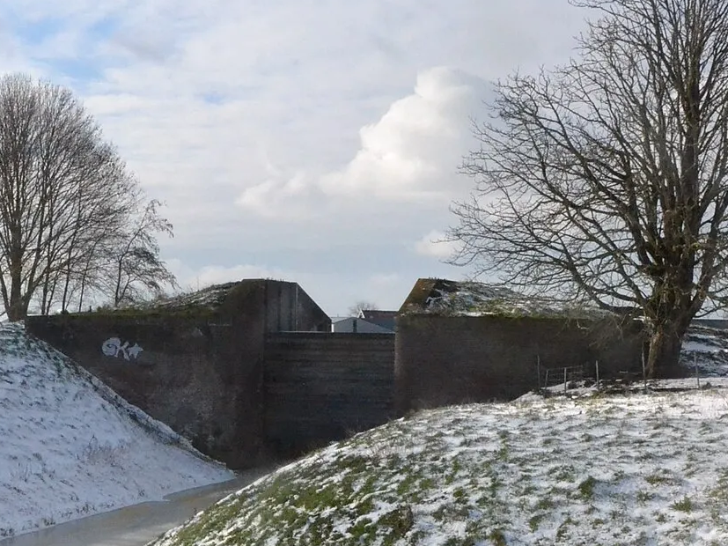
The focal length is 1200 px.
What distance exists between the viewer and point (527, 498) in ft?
56.8

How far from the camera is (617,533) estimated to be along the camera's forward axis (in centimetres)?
1605

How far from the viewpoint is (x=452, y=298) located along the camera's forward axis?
120 ft

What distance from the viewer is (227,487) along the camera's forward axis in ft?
105

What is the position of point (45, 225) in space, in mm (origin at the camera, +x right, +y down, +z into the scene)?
(-13756, -2093, 50921)

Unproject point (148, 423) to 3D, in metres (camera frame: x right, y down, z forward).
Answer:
(-6.36, 4.43, 34.85)

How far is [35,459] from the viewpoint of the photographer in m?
28.0

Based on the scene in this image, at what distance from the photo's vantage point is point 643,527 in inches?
633

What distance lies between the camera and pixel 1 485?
84.3 ft

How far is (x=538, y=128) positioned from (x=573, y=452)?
11.1m

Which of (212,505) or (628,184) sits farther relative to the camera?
(628,184)

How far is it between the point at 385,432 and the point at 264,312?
1641 centimetres

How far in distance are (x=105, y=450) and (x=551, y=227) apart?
12694mm

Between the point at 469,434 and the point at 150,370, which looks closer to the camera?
the point at 469,434

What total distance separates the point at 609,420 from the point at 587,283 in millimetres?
7243

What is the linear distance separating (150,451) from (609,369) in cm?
1246

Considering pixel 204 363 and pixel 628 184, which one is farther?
pixel 204 363

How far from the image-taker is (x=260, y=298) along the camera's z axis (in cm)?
3815

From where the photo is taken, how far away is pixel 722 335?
96.2ft

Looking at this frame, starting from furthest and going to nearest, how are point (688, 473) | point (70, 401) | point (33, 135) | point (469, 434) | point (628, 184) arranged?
point (33, 135) > point (70, 401) > point (628, 184) > point (469, 434) > point (688, 473)

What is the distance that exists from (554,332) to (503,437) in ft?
40.3

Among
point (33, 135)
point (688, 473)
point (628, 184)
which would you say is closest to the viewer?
point (688, 473)

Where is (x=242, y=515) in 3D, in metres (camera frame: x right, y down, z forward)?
(-1.98, 3.97, 19.40)
